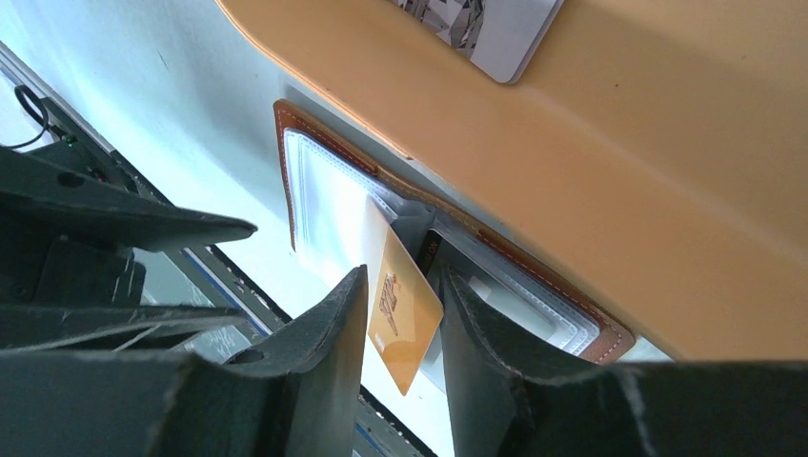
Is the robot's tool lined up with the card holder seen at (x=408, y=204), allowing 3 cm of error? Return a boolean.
true
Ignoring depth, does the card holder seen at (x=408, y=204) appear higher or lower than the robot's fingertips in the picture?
higher
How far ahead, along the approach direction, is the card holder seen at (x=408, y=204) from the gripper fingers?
1.8 cm
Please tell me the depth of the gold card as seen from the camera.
15.7 cm
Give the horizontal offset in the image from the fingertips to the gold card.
0.2 cm to the right
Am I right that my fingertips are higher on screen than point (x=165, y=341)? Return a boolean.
true
